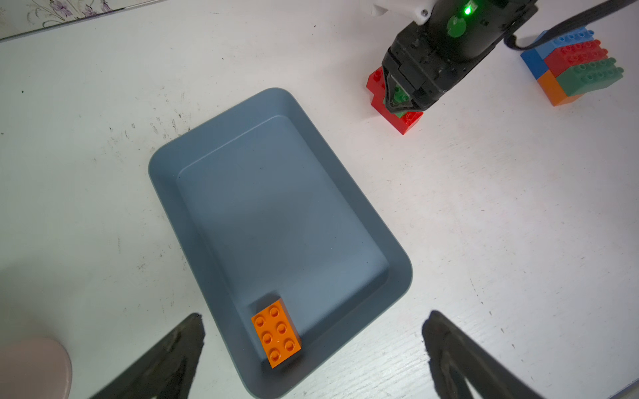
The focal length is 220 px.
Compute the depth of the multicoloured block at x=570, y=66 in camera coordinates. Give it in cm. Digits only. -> 30.2
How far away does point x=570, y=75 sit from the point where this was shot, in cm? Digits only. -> 30.3
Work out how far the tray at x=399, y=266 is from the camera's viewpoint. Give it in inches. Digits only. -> 9.7
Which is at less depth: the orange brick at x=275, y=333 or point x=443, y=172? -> orange brick at x=275, y=333
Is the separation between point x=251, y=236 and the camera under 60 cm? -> yes
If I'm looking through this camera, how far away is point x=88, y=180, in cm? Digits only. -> 28.9
